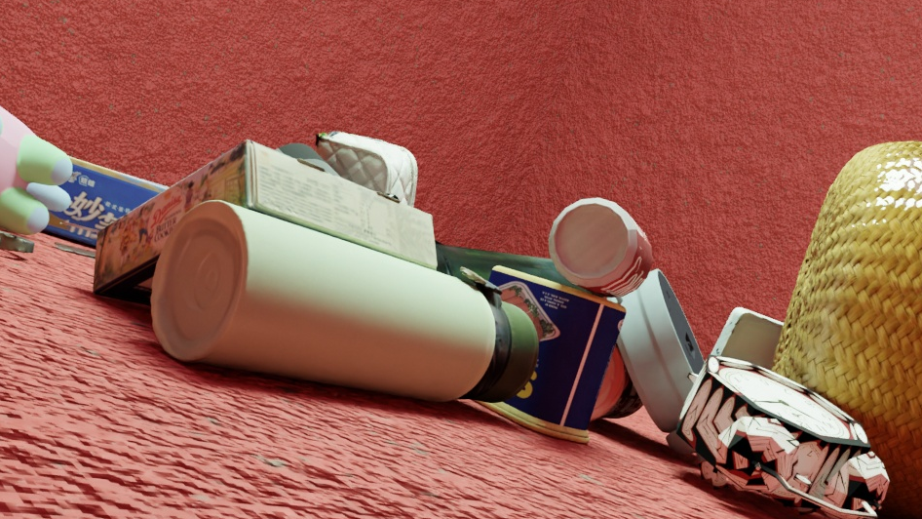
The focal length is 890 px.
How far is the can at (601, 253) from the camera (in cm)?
57.0
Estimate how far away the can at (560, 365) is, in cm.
61.1
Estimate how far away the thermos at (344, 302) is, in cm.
49.1
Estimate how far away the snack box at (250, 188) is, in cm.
53.1
